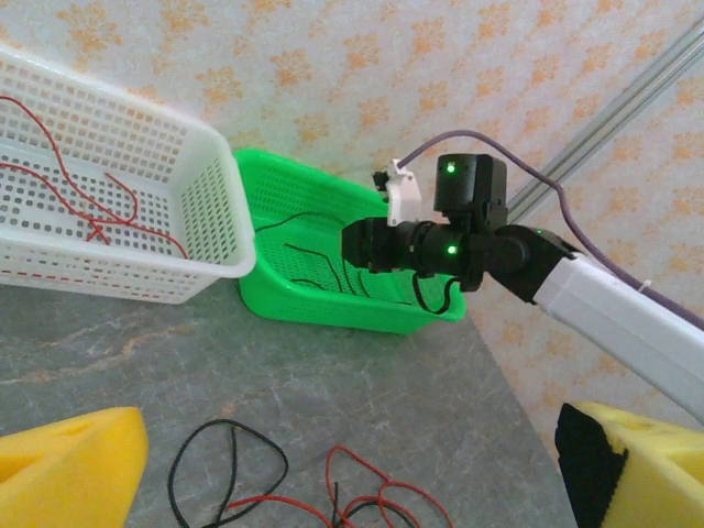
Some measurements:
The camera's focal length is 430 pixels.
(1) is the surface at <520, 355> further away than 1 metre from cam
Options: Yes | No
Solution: No
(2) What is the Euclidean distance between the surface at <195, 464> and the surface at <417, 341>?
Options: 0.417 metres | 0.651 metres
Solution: 0.417 metres
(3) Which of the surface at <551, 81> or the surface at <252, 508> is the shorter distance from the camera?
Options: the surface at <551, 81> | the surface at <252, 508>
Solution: the surface at <252, 508>
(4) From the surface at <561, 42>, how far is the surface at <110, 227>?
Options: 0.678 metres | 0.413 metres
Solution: 0.678 metres
